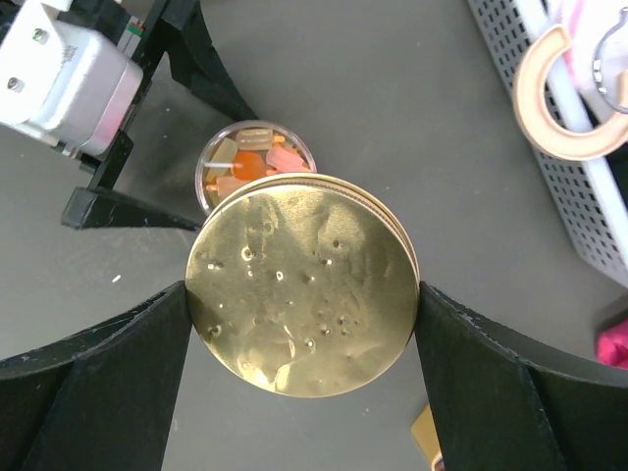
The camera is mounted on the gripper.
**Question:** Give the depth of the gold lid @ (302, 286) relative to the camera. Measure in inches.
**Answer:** Around 5.1 inches.

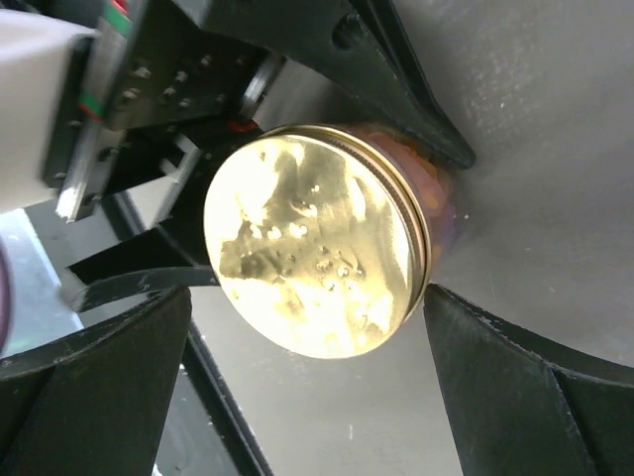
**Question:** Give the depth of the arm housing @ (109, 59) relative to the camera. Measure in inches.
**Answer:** Around 3.5 inches.

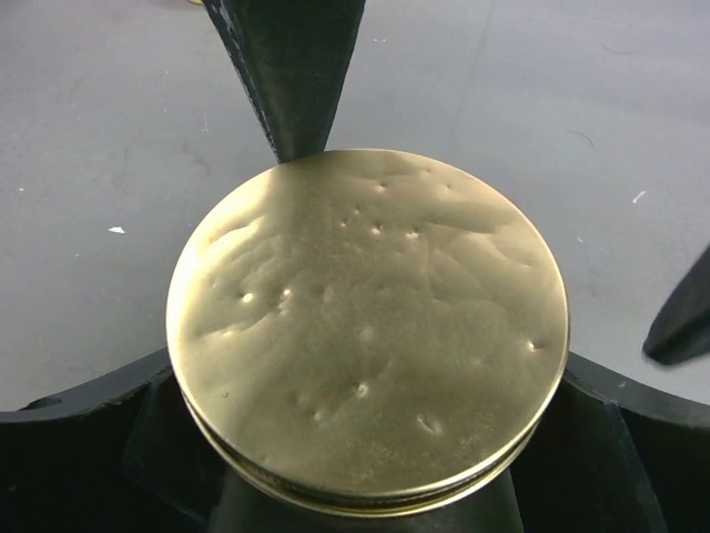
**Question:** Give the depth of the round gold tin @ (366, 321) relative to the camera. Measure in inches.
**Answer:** Around 3.3 inches.

